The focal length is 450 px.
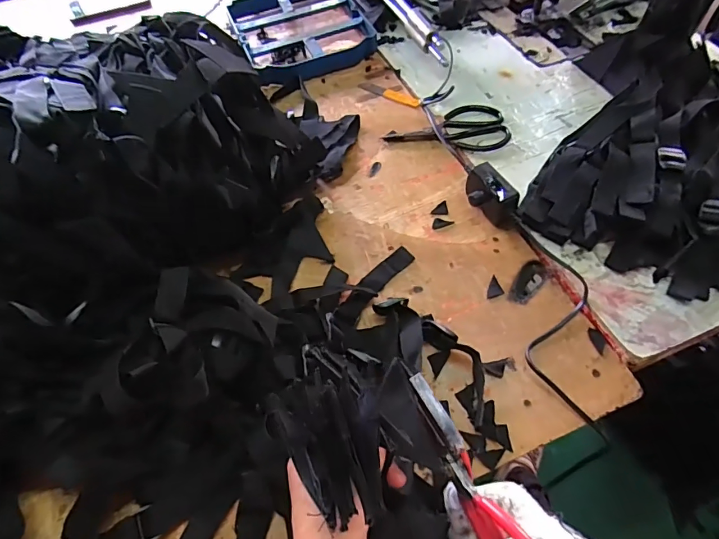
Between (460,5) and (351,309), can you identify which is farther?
(460,5)

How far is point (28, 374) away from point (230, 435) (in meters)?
0.190

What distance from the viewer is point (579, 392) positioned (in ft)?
1.490

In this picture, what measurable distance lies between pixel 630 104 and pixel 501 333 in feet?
1.144

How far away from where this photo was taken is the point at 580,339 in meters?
0.484

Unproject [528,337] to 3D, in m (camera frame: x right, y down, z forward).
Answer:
(0.185, 0.074, 0.487)

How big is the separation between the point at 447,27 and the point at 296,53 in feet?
0.884

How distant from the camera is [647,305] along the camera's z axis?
1.586ft

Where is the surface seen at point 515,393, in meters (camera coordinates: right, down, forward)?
(0.161, 0.128, 0.459)

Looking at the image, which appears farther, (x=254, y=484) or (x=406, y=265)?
(x=406, y=265)

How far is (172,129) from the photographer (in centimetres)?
41.6

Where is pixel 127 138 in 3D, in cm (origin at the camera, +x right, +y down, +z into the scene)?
(-20.3, -11.5, 39.2)

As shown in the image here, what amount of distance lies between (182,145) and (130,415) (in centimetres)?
24.9

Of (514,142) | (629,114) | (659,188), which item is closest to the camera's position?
(659,188)

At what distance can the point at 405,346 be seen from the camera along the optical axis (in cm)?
46.1

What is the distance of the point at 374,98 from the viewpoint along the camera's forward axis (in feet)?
2.302

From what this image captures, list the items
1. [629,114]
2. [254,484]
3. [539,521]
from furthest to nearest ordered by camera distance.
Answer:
1. [629,114]
2. [254,484]
3. [539,521]

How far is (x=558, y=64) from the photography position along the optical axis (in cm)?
71.8

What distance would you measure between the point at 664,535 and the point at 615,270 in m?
0.807

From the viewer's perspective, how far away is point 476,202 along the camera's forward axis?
0.557 meters

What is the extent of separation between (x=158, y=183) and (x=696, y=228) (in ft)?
1.871

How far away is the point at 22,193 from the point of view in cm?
39.2

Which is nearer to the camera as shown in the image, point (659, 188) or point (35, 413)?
point (35, 413)
